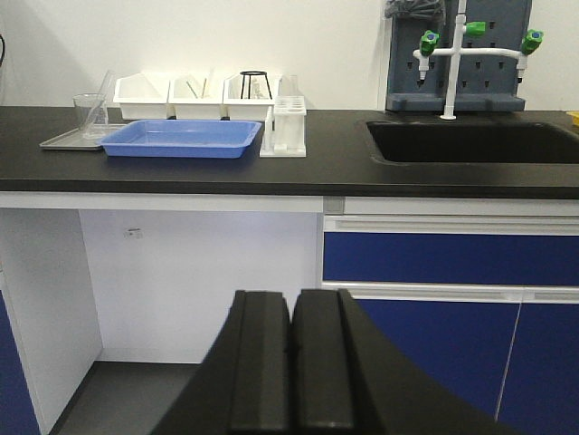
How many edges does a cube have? 12 edges
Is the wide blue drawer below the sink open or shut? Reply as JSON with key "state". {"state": "shut"}
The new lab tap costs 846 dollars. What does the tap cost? 846 dollars
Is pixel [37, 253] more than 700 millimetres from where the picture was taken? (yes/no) Yes.
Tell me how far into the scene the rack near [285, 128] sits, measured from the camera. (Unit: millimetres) 959
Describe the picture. A gripper faces a lab-style bench with a black countertop holding a blue tray, white bins, a clear beaker and a sink with green-handled taps.
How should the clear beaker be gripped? Gently, around its sides
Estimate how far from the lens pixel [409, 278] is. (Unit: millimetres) 874
